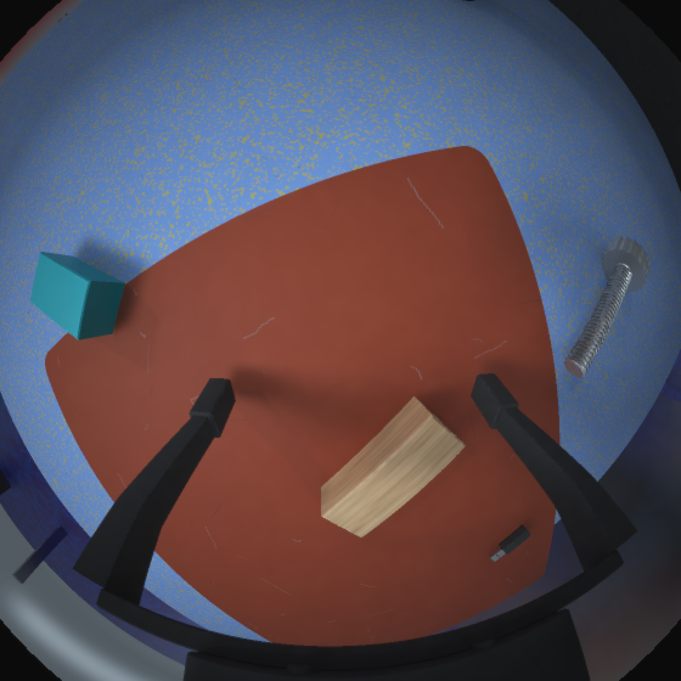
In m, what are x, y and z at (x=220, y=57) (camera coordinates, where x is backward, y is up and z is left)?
(-0.095, 0.182, 0.077)

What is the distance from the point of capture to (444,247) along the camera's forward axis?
0.397 feet

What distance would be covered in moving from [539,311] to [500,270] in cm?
3.7

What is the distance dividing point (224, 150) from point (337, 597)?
0.311 meters

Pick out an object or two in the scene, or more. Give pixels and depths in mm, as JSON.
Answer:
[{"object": "block", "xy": [389, 470], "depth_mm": 107}, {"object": "bolt", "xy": [612, 297], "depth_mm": 108}, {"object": "USB stick", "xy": [510, 542], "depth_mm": 146}]

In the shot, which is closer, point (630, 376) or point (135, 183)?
point (135, 183)

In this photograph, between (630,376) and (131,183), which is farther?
(630,376)

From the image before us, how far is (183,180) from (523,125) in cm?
21.3

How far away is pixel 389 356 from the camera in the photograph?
4.97 inches

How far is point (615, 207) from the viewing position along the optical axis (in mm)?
125

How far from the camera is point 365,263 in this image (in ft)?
0.393

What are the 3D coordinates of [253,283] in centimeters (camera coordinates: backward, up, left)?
(-11.8, 2.6, 3.9)

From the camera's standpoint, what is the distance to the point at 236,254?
0.115 meters

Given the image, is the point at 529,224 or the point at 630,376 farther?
the point at 630,376

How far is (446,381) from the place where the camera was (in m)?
0.130

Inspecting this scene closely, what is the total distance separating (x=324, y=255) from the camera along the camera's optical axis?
4.65 inches

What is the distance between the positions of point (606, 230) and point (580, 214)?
3.7cm

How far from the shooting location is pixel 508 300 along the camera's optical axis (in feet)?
0.416
